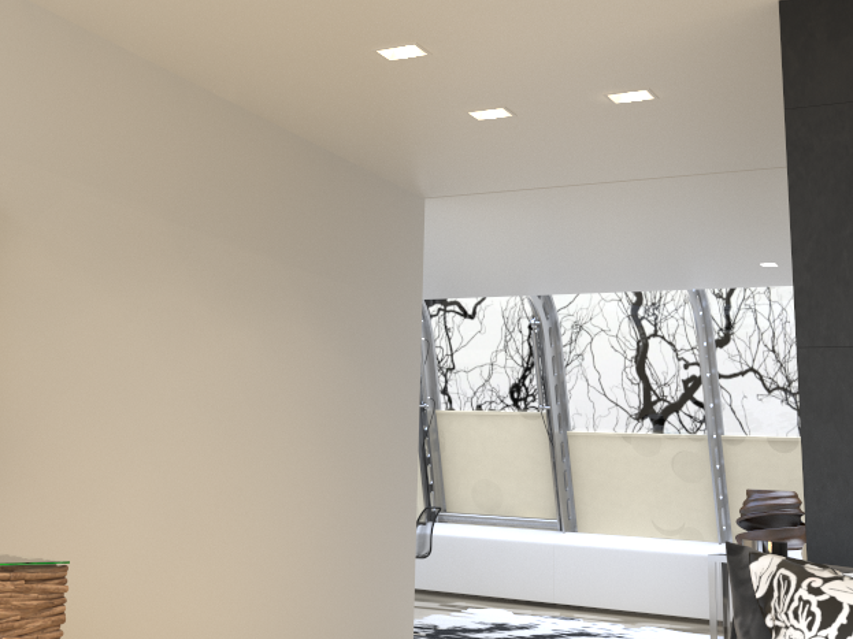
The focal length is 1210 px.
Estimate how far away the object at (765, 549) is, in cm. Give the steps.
Endpoints: (741, 545), (786, 543)
Physical span ≈ 16.3 cm
Span in pixels = √((786 − 741)² + (545 − 543)²) = 45 px
Depth = focal length × physical span ÷ span in pixels = 1210 × 16.3 ÷ 45 = 438.3 cm
